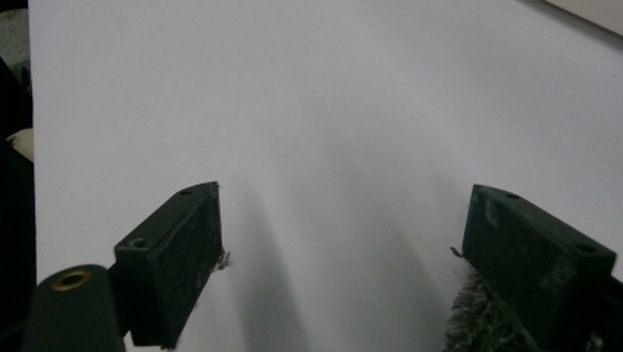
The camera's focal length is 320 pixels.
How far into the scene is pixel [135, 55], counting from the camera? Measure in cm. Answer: 17.8 centimeters
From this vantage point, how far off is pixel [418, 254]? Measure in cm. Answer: 11.6 centimeters
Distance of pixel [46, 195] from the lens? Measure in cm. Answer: 13.6 centimeters
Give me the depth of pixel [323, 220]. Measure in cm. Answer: 12.4 centimeters
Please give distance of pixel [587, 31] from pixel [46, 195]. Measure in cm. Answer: 27.3 centimeters
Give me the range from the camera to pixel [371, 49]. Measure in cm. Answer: 16.9 centimeters
